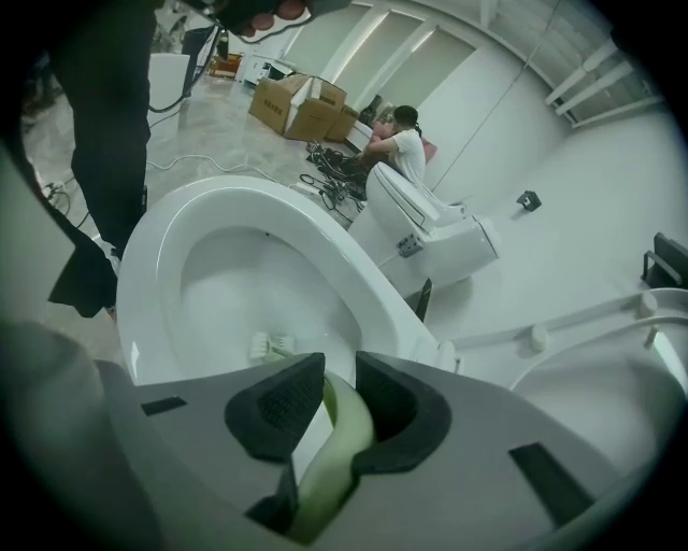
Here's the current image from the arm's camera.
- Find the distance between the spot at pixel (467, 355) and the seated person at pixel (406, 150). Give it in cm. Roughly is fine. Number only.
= 142
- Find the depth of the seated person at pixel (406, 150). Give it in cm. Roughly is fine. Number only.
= 105
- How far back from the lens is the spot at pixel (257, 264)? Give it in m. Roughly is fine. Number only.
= 0.32
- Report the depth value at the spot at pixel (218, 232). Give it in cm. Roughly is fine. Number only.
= 24
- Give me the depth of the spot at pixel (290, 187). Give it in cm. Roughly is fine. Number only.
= 96
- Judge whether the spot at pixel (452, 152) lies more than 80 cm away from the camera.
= Yes
